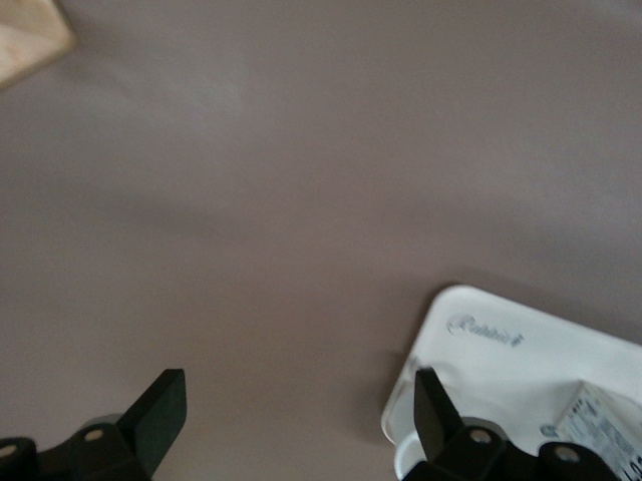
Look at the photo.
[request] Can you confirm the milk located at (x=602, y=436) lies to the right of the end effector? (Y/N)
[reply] Y
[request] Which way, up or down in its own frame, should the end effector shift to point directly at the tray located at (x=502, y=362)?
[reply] down
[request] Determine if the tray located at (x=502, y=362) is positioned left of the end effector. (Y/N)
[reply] N
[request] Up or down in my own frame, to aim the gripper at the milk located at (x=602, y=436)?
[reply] down
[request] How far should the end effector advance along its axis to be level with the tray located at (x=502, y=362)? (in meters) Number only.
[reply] 0.284
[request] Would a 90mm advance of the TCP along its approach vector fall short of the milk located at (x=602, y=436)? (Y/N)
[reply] Y
